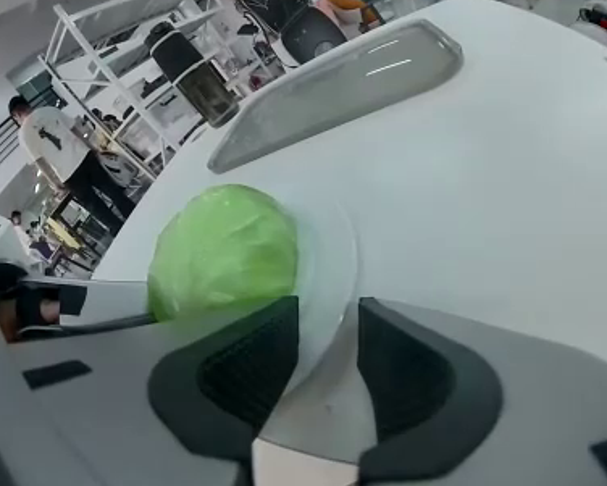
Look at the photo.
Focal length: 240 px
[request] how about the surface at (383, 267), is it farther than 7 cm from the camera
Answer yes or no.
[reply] yes
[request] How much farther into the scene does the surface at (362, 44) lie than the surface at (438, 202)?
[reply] around 20.3 cm
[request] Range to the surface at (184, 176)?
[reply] around 42.8 cm
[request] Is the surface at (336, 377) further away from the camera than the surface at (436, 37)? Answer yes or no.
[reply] no
